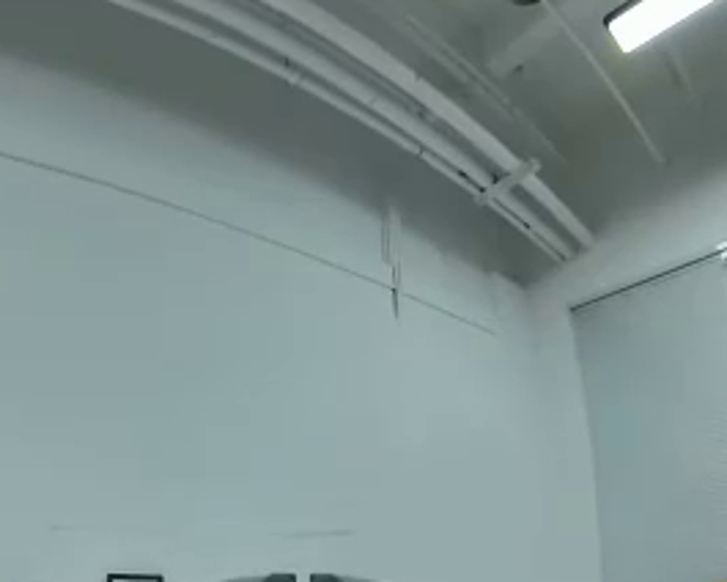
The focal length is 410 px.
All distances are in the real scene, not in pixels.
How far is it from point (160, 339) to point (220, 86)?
1357 mm

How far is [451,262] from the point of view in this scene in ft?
8.45

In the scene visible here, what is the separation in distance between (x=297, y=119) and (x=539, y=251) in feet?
6.54

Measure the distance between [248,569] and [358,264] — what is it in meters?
1.36

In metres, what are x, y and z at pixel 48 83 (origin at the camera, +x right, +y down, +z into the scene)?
(-1.183, -0.872, 1.303)

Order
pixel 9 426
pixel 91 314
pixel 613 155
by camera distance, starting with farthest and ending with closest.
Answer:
pixel 613 155 → pixel 91 314 → pixel 9 426

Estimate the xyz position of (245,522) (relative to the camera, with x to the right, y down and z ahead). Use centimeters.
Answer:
(-35.7, 72.0, 112.3)

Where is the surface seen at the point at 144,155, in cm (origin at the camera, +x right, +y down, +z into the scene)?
(-82.4, -55.3, 146.2)

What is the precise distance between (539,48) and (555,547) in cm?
307.2

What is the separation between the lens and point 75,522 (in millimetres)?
816

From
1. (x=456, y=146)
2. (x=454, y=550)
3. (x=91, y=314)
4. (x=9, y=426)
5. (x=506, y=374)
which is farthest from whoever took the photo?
(x=506, y=374)

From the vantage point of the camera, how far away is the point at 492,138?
6.702ft

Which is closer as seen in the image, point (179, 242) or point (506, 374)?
point (179, 242)

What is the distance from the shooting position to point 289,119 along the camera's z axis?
2131 mm

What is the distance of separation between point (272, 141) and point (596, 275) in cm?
221.5

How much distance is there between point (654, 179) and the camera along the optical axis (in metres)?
2.61

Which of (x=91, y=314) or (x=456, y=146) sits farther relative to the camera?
(x=456, y=146)

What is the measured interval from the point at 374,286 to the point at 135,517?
140.1 centimetres

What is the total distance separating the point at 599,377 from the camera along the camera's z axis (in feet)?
8.10

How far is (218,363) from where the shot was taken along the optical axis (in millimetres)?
1298

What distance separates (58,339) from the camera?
99.6 centimetres

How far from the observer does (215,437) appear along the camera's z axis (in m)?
1.18

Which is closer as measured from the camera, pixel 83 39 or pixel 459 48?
pixel 83 39
